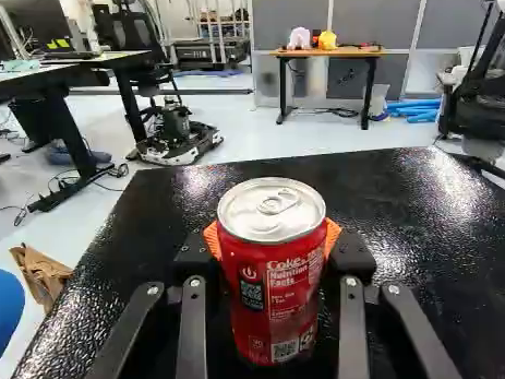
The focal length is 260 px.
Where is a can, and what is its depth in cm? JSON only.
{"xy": [272, 218], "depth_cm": 12.6}
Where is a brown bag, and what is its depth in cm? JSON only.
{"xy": [46, 274], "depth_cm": 82.7}
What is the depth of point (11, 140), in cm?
271.7
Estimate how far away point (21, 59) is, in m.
1.571
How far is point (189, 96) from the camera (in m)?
3.885
